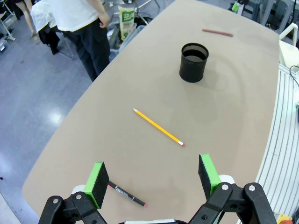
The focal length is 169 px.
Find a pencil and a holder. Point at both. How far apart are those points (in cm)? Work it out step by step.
Pencil: pixel (158, 127), depth ≈ 47.4 cm
Holder: pixel (194, 62), depth ≈ 45.1 cm
Offset across the image ≈ 21.0 cm
Depth offset = 47.4 − 45.1 = 2.3 cm
Distance = √(offset across the image² + depth offset²) = √(21.0² + 2.3²) = 21.1 cm
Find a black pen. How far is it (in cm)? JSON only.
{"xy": [127, 195], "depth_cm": 39.5}
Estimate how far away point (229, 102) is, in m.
0.495
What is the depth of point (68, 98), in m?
1.707
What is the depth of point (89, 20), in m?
0.889
